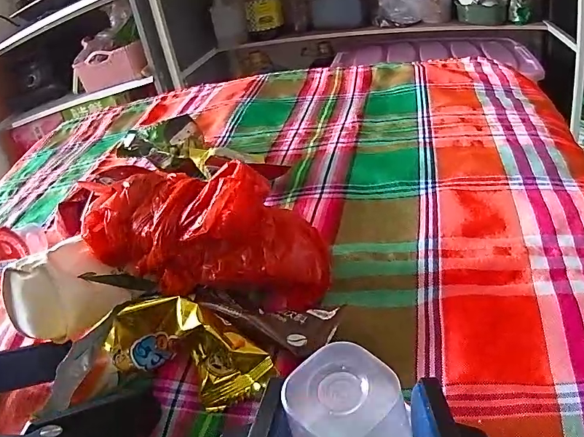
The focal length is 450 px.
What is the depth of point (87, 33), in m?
0.991
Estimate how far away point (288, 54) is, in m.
1.229
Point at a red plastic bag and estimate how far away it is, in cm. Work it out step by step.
Position in the image: (183, 233)
Edges: (201, 285), (215, 173)
Size in pixels = sqrt((215 - 201)^2 + (285 - 173)^2) = 113 px
Physical size ≈ 4.6 cm
Depth = focal length * physical size / size in pixels = 450 * 4.6 / 113 = 18.3 cm
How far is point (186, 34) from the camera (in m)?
1.015
